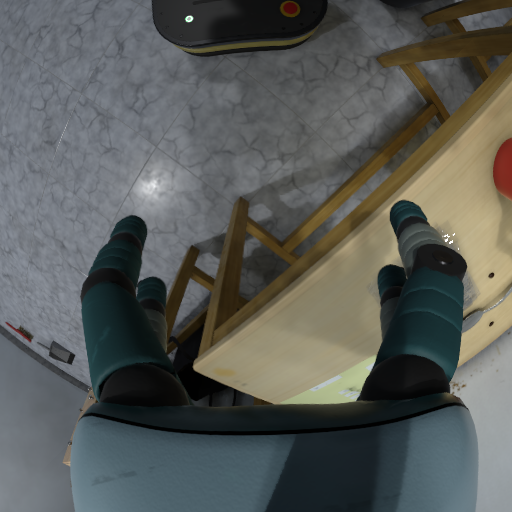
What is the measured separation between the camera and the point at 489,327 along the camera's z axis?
0.347m

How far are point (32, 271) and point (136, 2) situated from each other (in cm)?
149.5

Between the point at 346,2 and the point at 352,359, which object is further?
the point at 346,2

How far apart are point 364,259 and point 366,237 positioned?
0.027m

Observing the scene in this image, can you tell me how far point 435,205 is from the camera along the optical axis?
233 millimetres

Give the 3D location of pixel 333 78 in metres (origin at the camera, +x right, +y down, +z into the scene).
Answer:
(0.257, -0.588, 0.719)

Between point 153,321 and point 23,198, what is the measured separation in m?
1.437

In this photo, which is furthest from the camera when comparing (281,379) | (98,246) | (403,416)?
(98,246)

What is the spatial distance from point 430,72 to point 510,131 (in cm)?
79.7

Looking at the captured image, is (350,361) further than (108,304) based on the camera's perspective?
Yes

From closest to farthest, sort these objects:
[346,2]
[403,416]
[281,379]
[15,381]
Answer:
1. [403,416]
2. [281,379]
3. [346,2]
4. [15,381]

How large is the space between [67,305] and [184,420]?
1.760m

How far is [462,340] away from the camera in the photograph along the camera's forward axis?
0.362m

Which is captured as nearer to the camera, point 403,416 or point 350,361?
point 403,416

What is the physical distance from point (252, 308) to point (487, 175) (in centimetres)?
34.9

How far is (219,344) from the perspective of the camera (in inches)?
14.32

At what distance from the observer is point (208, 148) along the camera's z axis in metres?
0.868

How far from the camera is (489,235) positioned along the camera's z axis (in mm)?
248

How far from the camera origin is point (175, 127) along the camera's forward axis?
0.824 m

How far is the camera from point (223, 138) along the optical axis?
848 mm

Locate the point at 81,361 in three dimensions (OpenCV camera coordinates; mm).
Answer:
(-1392, 841, 1688)

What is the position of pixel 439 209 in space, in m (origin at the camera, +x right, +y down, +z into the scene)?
(0.197, -0.050, 0.235)

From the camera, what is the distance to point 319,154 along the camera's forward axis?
34.24 inches
